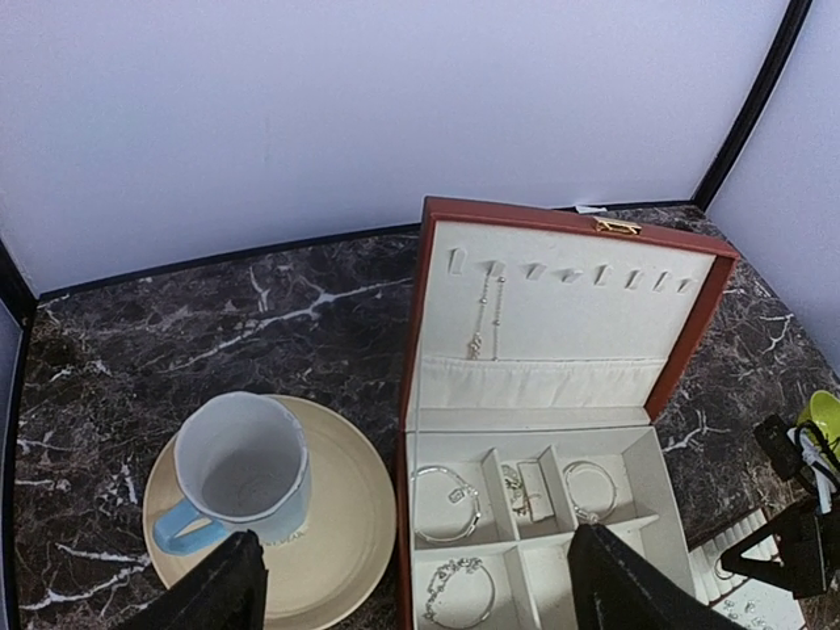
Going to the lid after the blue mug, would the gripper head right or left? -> right
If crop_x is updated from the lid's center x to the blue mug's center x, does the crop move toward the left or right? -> left
